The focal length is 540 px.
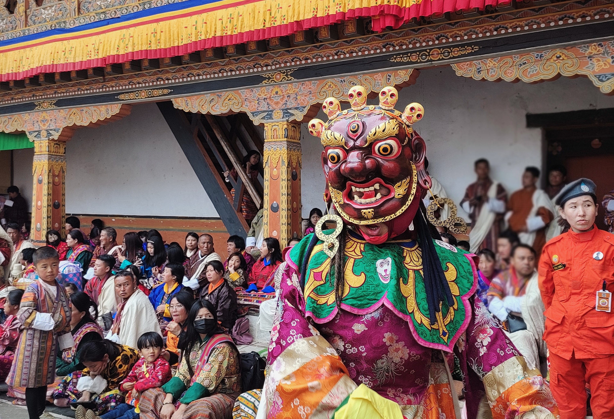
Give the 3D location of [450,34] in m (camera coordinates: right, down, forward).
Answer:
(1.46, -1.78, 5.49)

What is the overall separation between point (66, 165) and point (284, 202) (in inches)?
292

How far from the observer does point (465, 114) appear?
3.92 ft

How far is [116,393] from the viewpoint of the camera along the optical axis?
4461 millimetres

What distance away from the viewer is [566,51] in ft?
16.1

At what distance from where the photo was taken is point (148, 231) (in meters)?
10.6

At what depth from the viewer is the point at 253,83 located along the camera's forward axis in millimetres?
6844

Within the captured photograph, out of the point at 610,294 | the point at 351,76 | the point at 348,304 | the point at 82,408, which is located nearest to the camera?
the point at 348,304

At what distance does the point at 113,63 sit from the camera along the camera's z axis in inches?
283

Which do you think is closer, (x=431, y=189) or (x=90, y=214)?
(x=431, y=189)

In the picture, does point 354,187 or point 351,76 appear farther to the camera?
point 351,76

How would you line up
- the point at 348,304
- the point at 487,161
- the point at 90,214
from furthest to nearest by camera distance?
the point at 90,214, the point at 348,304, the point at 487,161

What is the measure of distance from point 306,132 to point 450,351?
7321 millimetres

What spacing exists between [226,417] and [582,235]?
262cm

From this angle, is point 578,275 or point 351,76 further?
point 351,76

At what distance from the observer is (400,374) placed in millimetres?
1971

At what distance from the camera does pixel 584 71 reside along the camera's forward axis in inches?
190

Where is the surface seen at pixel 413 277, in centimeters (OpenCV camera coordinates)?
(40, 26, 204)

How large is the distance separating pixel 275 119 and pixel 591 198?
4391 millimetres

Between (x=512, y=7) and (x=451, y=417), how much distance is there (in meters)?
4.30

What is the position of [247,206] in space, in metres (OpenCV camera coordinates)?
(-1.00, -0.06, 9.08)

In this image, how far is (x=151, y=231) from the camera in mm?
7906

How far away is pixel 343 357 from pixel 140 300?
12.1 ft
